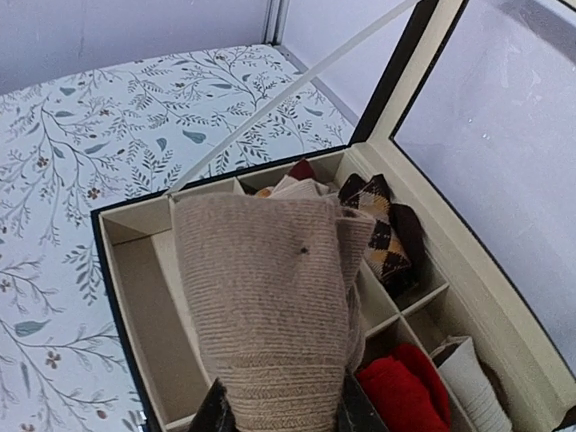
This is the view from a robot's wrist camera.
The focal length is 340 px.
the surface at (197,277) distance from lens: 7.7 centimetres.
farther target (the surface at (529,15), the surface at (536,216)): The surface at (536,216).
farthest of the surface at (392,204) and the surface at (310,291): The surface at (392,204).
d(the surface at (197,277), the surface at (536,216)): 25.5 centimetres.
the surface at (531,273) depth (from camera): 22.6 centimetres.
